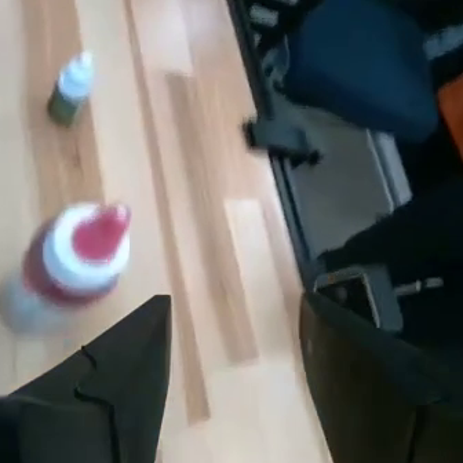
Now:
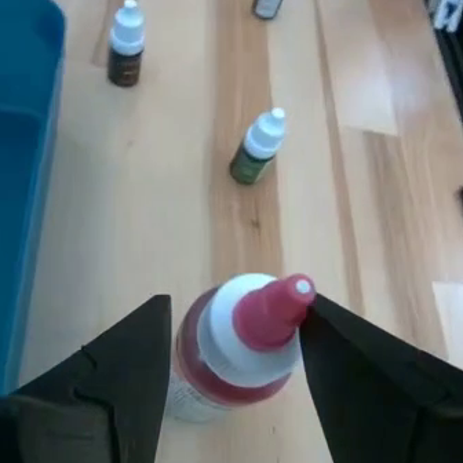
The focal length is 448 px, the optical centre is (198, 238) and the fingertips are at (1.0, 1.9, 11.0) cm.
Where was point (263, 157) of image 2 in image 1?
[79, 99]
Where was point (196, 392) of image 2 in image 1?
[43, 299]
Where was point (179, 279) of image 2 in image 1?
[9, 211]
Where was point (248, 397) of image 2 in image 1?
[85, 295]
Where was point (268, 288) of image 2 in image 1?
[92, 219]
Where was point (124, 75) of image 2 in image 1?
out of view
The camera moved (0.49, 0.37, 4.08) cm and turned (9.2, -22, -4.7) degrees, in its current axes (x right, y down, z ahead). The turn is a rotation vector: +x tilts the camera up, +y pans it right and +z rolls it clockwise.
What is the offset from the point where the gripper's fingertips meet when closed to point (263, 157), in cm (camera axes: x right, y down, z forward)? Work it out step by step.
Match in image 1: (79, 99)
Lens distortion: small
Without the rotation = (79, 99) rotated by (-9.2, 22, 4.7) degrees = (263, 176)
Disparity in y = 176 - 157 = 19 px
Pixels from centre = 176 - 238 = -62 px
Depth = (focal length * move down - pixels from centre * move ahead) / disparity = (448 * 0.37 - (-62) * 4.08) / 19 = (165.76 - (-252.96)) / 19 = 418.72 / 19 = 22.0 cm
Right of the camera = (x - centre x) * depth / focal length = (263 - 198) * 22.0 / 448 = 3.2 cm
Down from the camera = (y - centre y) * depth / focal length = (157 - 238) * 22.0 / 448 = -4.0 cm
From the fingertips = (right, down, depth) - fingertips = (3.2, -4.0, 22.0) - (1.0, 1.9, 11.0) = (2.2, -5.9, 11.0) cm
Would the fingertips close on that exact spot? no
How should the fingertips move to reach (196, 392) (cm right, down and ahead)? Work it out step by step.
Match in image 1: (43, 299)
Lens distortion: small
Without the rotation = (43, 299) rotated by (-9.2, 22, 4.7) degrees = (212, 364)
Disparity in y = 364 - 392 = -28 px
Pixels from centre = 364 - 238 = 126 px
Depth = (focal length * move down - pixels from centre * move ahead) / disparity = (448 * 0.37 - 126 * 4.08) / (-28) = (165.76 - 514.08) / (-28) = -348.32 / (-28) = 12.4 cm
Right of the camera = (x - centre x) * depth / focal length = (196 - 198) * 12.4 / 448 = -0.1 cm
Down from the camera = (y - centre y) * depth / focal length = (392 - 238) * 12.4 / 448 = 4.3 cm
From the fingertips = (right, down, depth) - fingertips = (-0.1, 4.3, 12.4) - (1.0, 1.9, 11.0) = (-1.1, 2.4, 1.4) cm
Would the fingertips close on that exact spot? no
